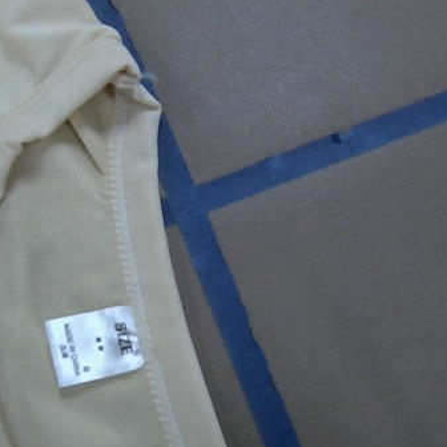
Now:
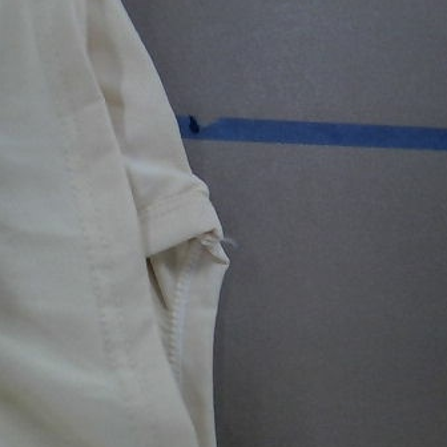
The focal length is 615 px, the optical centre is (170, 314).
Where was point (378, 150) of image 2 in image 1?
out of view
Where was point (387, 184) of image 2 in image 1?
out of view
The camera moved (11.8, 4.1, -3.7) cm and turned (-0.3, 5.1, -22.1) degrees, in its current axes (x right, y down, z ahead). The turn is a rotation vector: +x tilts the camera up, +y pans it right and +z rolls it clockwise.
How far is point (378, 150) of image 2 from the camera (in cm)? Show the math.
In image 1: out of view, so can't triangulate
Depth ≈ 24.9 cm
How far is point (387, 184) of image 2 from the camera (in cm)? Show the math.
In image 1: out of view, so can't triangulate
Depth ≈ 24.6 cm
